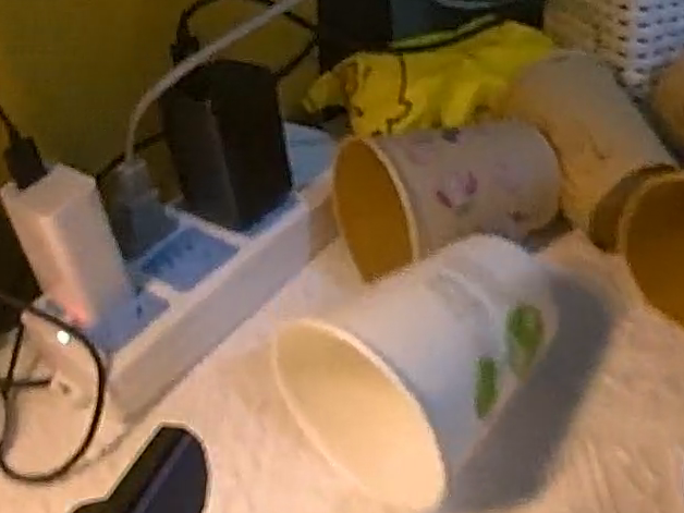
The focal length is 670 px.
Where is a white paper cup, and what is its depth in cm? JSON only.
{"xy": [401, 379], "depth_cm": 17.6}
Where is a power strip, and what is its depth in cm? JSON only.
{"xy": [207, 276], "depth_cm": 26.7}
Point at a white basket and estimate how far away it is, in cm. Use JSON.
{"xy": [637, 15], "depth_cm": 32.3}
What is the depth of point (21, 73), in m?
0.227
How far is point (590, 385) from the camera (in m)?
0.249
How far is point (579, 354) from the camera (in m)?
0.261
